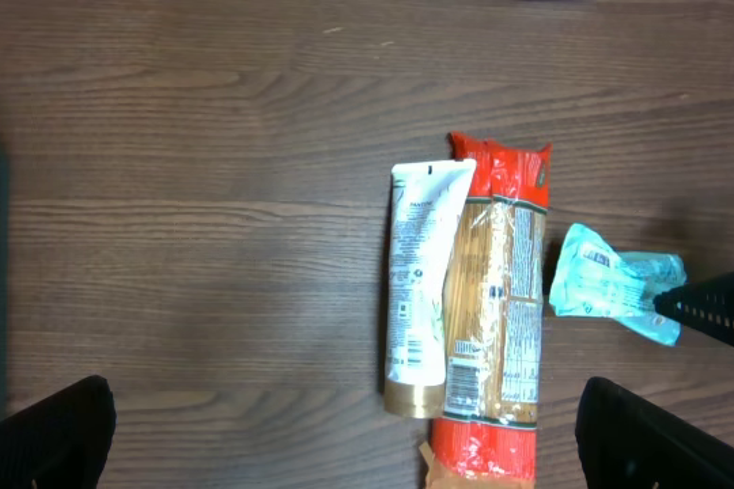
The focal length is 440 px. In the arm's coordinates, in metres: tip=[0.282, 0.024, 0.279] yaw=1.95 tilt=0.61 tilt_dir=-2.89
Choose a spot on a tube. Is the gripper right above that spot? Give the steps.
Tube: pixel (431, 184)
Spot straight below the gripper: (306, 335)
Gap right in the picture ≈ 0.100 m
Gap up in the picture ≈ 0.128 m
Picture right, in the arm's axes = (cos(yaw), sin(yaw)) = (cos(1.95), sin(1.95)) = (-0.370, 0.929)
Picture up, in the arm's axes = (-sin(yaw), cos(yaw)) = (-0.929, -0.370)
Move = gap right × picture right + gap up × picture up = 0.100 × (-0.370, 0.929) + 0.128 × (-0.929, -0.370) = (-0.156, 0.046) m
Target = tip + move = (0.282, 0.024) + (-0.156, 0.046) = (0.126, 0.070) m
Distance to move = √((-0.156)² + 0.046²) = 0.163 m
Lined up (within 0.02 m)? 0.163 ≥ 0.02, so no
